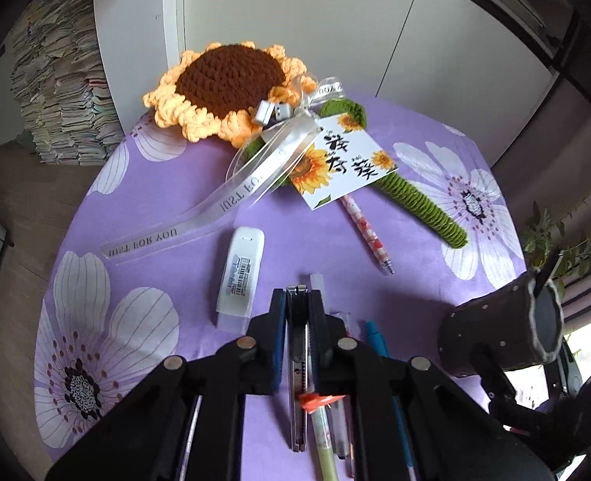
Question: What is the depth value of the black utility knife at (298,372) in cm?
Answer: 11.2

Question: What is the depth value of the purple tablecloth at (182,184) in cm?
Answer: 20.8

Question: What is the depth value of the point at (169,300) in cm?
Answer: 15.7

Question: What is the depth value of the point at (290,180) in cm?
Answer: 19.3

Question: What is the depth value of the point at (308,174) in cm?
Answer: 19.6

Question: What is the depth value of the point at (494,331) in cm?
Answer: 11.0

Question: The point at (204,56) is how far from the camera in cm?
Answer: 20.1

